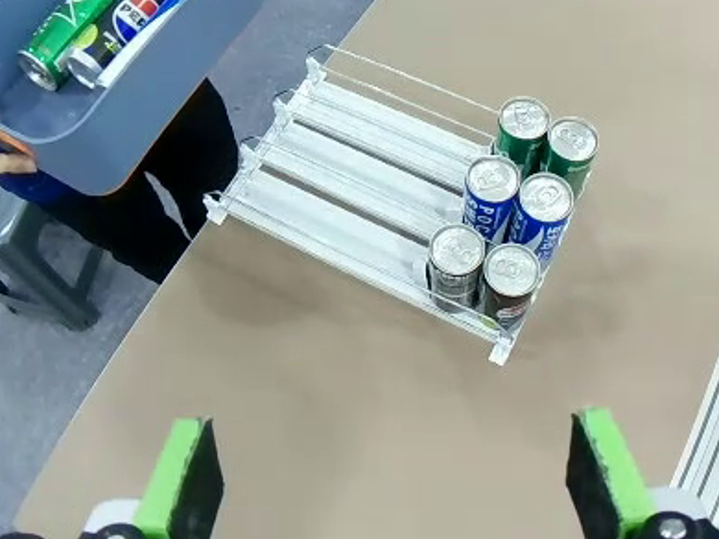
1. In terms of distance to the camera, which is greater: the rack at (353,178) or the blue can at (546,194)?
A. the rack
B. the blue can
A
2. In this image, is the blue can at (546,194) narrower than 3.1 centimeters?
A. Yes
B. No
B
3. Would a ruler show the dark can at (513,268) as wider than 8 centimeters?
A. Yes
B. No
B
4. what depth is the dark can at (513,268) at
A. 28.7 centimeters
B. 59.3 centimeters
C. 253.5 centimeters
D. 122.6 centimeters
B
